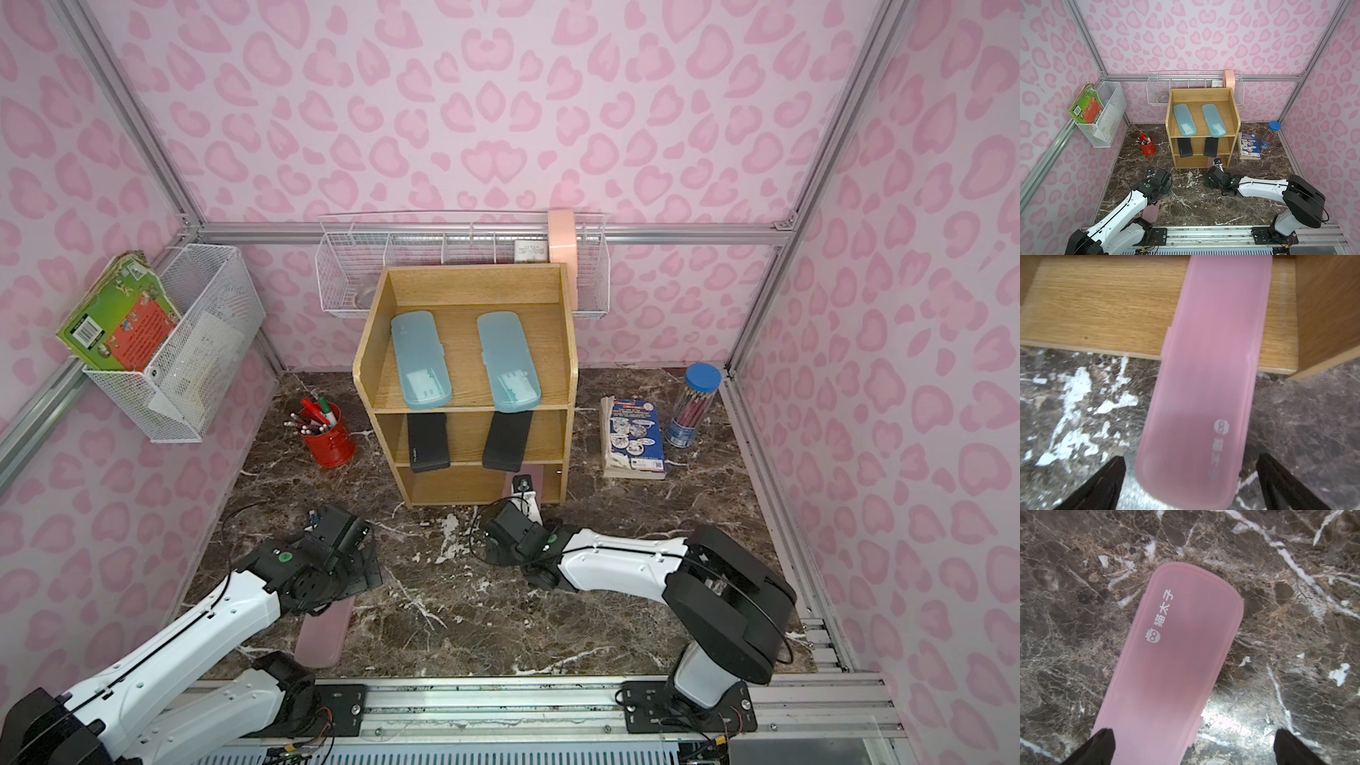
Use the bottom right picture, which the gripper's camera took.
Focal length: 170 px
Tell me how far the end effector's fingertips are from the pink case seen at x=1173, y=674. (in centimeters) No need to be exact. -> ~5 centimetres.
